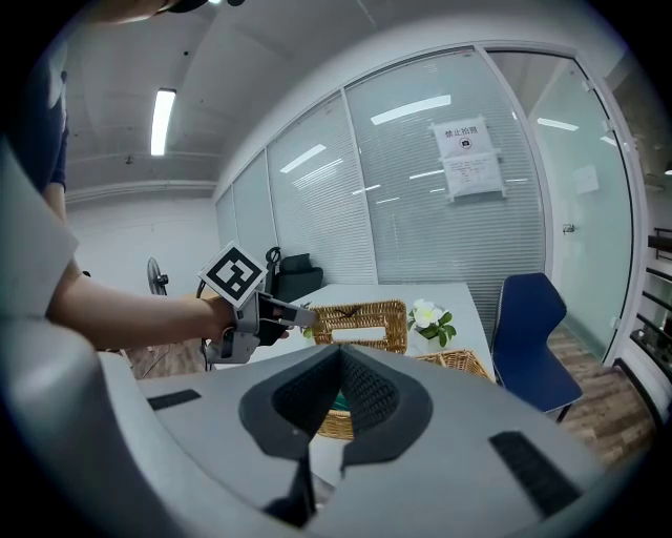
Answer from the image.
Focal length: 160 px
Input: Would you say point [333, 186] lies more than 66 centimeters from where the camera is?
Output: Yes.
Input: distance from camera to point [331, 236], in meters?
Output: Roughly 1.26 meters from the viewpoint.
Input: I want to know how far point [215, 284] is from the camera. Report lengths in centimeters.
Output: It's about 16 centimeters away.
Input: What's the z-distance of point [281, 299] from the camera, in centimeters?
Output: The camera is 138 centimeters from point [281, 299].
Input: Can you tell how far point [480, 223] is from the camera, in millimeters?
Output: Close to 692 millimeters.
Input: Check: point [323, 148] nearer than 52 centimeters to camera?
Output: No.
